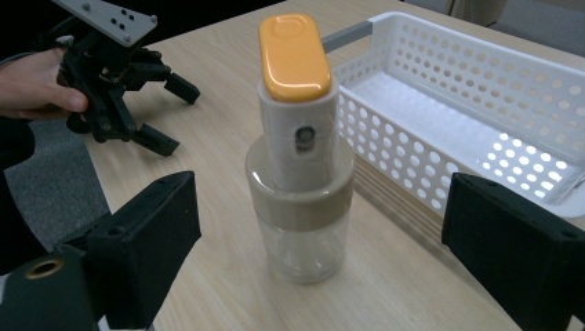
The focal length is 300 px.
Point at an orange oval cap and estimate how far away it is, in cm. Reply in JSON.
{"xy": [295, 65], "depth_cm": 11.6}
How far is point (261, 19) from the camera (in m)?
0.56
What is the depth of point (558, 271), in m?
0.06
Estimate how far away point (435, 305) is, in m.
0.21
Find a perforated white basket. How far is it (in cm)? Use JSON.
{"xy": [455, 105], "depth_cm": 34.7}
